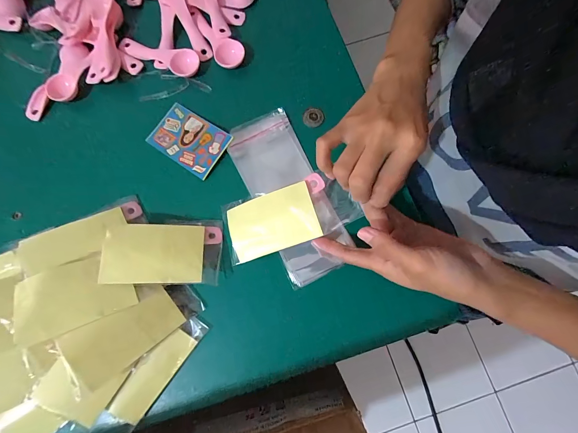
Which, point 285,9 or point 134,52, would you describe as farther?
point 285,9

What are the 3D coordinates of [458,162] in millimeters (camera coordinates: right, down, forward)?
(177, -57, 299)

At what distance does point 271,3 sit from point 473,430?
1.511 metres

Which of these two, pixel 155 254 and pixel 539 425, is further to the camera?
pixel 539 425

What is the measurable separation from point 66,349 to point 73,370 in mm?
19

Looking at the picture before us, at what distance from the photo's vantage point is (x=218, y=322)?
0.298 metres

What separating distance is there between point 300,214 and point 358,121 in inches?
4.09

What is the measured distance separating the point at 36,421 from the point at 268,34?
513 millimetres

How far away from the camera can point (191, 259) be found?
0.957 feet

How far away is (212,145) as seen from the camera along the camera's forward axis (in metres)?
0.330

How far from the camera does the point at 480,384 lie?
3.429 feet

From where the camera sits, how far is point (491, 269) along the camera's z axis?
230 millimetres

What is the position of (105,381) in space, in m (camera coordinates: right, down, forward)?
(-0.161, 0.145, 0.251)

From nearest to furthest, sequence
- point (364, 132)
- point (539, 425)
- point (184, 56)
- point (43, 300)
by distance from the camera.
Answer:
1. point (364, 132)
2. point (43, 300)
3. point (184, 56)
4. point (539, 425)

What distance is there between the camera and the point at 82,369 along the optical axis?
0.246 metres

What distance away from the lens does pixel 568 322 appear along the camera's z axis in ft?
0.770

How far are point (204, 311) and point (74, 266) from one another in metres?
0.129

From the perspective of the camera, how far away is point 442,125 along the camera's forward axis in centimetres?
28.7

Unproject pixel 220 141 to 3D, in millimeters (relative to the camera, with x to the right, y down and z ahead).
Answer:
(-79, -87, 331)

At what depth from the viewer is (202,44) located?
1.171ft

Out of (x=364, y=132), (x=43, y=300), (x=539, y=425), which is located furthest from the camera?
(x=539, y=425)

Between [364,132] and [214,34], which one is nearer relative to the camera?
[364,132]

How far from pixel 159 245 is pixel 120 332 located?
0.086 metres
